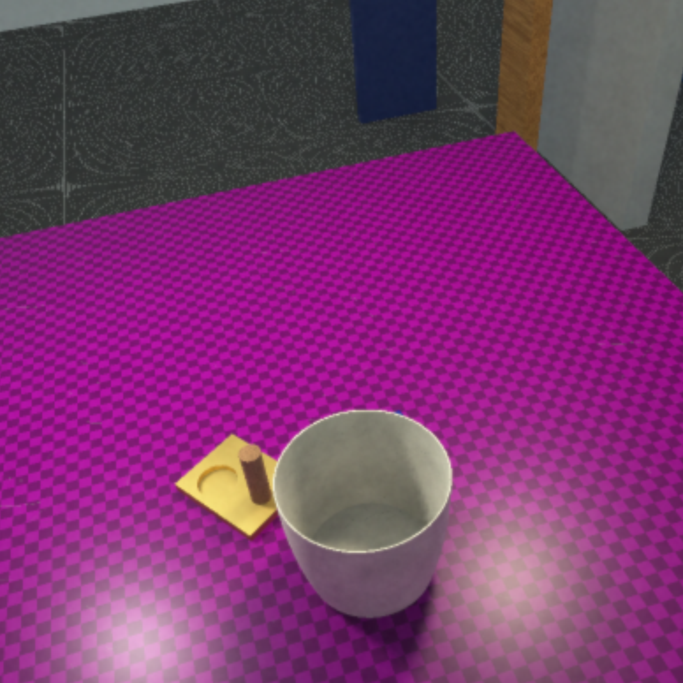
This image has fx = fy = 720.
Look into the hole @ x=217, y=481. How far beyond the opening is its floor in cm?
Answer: Roughly 0.7 centimetres.
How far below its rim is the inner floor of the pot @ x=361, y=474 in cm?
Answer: Roughly 12.4 centimetres.
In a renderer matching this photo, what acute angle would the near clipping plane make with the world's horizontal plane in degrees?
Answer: Roughly 49°.
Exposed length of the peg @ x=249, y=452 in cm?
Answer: Roughly 6.9 centimetres.
